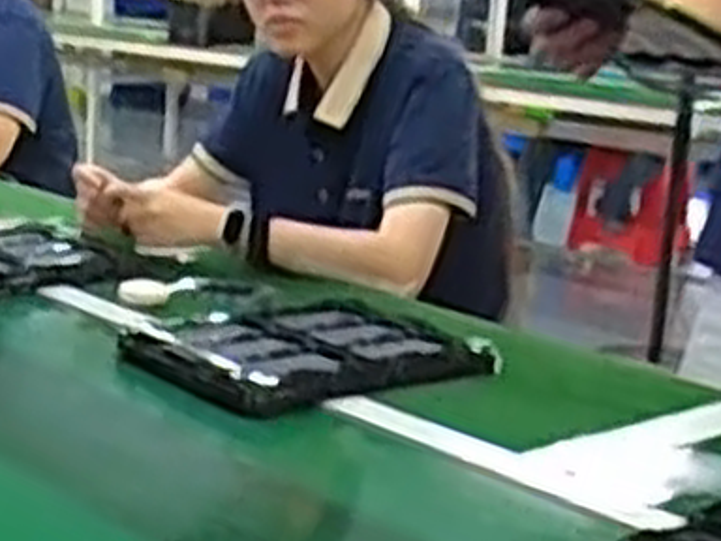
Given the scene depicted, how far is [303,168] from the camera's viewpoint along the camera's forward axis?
1832 mm

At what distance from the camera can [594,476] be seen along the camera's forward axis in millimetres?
1035

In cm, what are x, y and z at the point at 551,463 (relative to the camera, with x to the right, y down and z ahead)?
(13.5, 13.8, 105.1)

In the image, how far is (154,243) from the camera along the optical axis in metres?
1.623

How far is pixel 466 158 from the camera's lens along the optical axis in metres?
1.711

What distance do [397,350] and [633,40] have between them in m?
0.384

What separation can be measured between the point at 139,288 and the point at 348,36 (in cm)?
45.2

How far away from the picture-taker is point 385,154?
172.6 cm

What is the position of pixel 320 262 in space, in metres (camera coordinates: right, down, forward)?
(-0.047, -0.009, 1.642)

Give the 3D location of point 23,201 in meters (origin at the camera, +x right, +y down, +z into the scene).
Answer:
(-0.537, -0.112, 2.272)

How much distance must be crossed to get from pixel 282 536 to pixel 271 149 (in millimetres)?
496

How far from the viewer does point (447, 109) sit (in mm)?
1693

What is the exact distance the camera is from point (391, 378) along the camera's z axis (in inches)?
48.87

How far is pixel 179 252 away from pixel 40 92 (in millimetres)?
913

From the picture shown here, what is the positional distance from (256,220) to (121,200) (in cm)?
15.5

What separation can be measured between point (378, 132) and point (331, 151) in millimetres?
89

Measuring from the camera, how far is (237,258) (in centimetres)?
162.6

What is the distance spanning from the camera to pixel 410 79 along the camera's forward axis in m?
1.713
